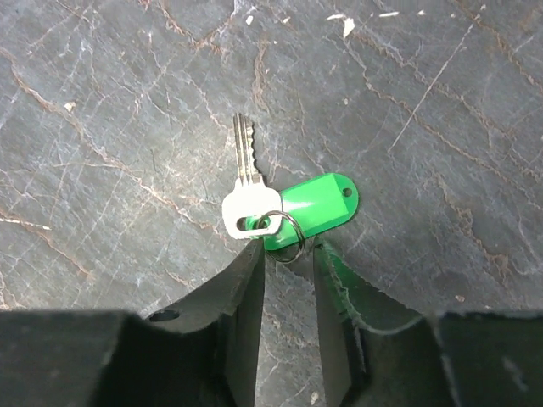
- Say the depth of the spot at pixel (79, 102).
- 0.169m
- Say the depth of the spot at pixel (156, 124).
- 0.164m
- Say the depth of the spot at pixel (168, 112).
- 0.163m
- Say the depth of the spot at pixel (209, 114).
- 0.161m
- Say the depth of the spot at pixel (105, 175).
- 0.168m
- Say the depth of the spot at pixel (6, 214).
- 0.175m
